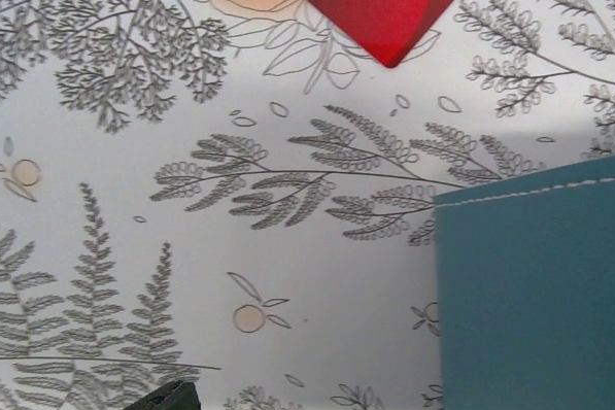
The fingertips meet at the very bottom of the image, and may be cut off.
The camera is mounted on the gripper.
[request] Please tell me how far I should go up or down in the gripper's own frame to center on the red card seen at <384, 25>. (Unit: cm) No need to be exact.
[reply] 7 cm up.
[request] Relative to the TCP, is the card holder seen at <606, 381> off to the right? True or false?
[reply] True.
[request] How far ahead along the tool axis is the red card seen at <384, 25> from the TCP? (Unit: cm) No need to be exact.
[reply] 7 cm.
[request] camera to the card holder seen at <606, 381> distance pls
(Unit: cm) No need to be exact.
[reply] 6 cm.
